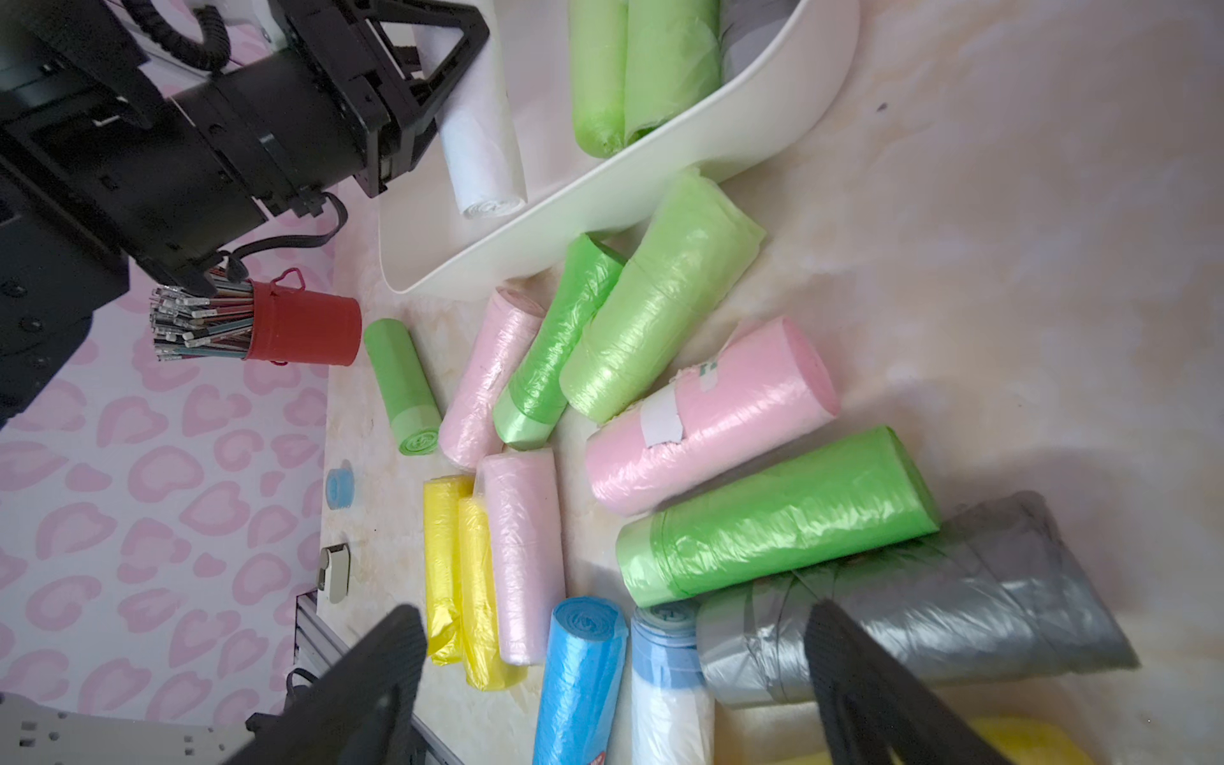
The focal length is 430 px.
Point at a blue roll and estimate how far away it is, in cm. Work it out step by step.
Location: (588, 633)
Edges: (543, 678), (619, 688)
Size in pixels = √((619 − 543)² + (688 − 678)²) = 77 px
True size ≈ 4.7 cm
Depth = focal length × true size / size in pixels = 430 × 4.7 / 77 = 26.2 cm
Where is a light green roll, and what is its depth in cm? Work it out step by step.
Location: (405, 391)
Edges: (383, 318), (425, 453)
Size in pixels = √((425 − 383)² + (453 − 318)²) = 141 px
True size ≈ 14.4 cm
Depth = focal length × true size / size in pixels = 430 × 14.4 / 141 = 43.9 cm
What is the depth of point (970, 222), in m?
0.179
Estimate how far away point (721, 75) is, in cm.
21.6
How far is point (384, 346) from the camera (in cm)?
44.8
